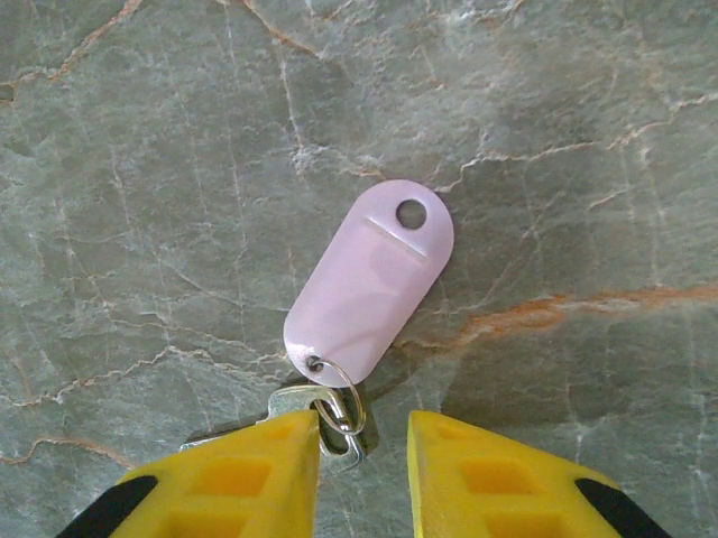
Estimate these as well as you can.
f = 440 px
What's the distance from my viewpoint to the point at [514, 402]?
About 8.9 centimetres
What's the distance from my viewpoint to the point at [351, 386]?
About 9.4 centimetres
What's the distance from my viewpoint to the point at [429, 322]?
About 9.1 centimetres
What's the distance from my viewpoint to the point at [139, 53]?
About 10.0 centimetres
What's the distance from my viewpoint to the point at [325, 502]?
About 10.8 centimetres
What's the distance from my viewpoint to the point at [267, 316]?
About 10.3 centimetres
